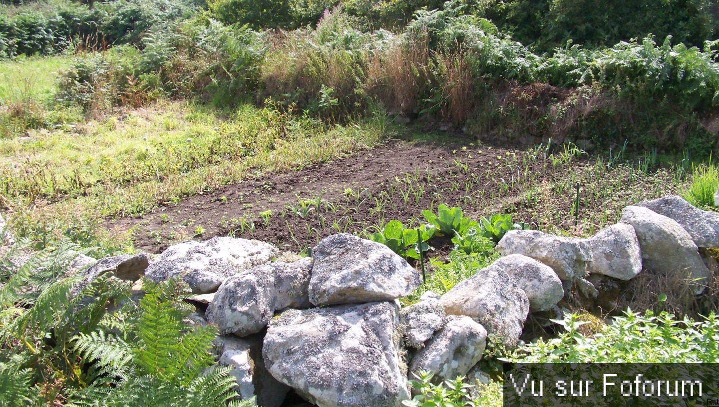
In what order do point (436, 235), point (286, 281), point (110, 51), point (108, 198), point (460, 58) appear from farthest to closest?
point (110, 51), point (460, 58), point (108, 198), point (436, 235), point (286, 281)

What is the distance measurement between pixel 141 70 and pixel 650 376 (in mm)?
11220

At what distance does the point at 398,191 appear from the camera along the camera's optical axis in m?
5.92

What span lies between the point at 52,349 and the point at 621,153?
605 centimetres

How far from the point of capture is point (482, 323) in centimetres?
299

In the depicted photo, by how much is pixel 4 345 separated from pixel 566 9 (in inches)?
355

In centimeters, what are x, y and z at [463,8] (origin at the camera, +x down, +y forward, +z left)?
(-358, 1037, -191)

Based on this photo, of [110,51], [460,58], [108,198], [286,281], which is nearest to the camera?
[286,281]

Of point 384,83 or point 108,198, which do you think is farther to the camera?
point 384,83

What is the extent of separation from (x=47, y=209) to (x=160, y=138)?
122 inches

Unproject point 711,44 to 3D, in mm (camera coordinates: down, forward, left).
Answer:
(-1849, 6562, -4101)

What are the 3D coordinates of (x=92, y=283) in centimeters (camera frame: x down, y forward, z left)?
(43, 300, 142)

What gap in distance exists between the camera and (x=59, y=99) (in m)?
10.3

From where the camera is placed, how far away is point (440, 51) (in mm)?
8539

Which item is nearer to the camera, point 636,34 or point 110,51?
point 636,34

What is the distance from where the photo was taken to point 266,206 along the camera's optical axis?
19.3ft

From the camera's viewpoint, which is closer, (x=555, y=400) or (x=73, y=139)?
(x=555, y=400)

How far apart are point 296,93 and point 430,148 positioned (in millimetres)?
3136

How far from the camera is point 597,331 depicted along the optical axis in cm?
336

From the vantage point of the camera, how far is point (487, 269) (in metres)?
3.25

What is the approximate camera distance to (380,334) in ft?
8.86

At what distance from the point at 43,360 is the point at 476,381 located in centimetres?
211

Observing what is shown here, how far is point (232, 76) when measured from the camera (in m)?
10.7
